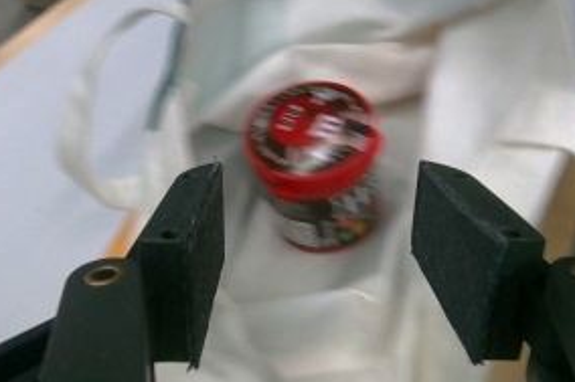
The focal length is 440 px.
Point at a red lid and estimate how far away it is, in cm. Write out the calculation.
Location: (312, 136)
Edges: (252, 160), (374, 119)
Apparent size = sqrt((374 - 252)**2 + (160 - 119)**2) = 129 px
Actual size ~ 6.1 cm
Distance from the camera = focal length * actual size / apparent size = 440 * 6.1 / 129 = 20.8 cm
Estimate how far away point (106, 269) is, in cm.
6.9
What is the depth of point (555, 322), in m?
0.061
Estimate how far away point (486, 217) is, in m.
0.077
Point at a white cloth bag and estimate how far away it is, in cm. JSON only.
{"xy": [414, 15], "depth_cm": 26.3}
